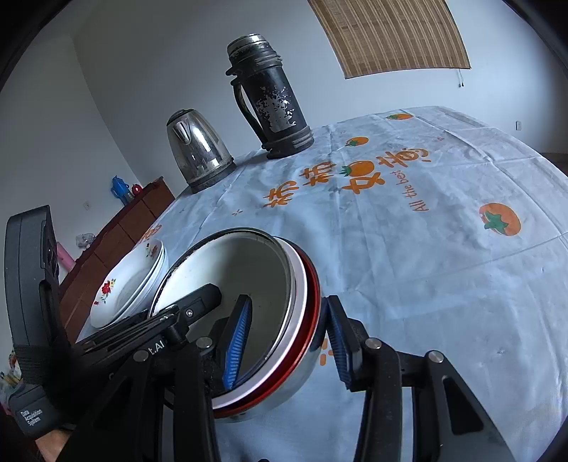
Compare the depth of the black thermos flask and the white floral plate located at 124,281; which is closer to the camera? The white floral plate.
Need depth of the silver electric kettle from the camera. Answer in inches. 21.7 inches.
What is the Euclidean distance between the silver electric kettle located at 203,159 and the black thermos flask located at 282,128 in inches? 9.6 inches.
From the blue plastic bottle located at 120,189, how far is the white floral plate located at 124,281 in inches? 94.1 inches.
